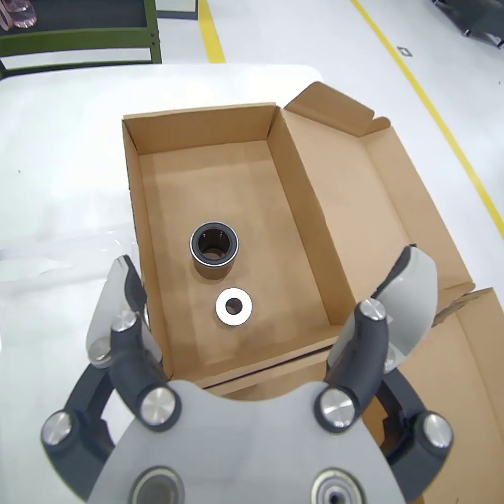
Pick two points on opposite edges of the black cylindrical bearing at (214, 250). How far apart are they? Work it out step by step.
True size ≈ 4.8 cm
Opposite edges: (190, 250), (237, 250)
Size in the image = 237 - 190 = 47 px
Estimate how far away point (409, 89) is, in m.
1.449
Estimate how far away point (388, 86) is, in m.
1.422
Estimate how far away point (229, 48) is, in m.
1.322
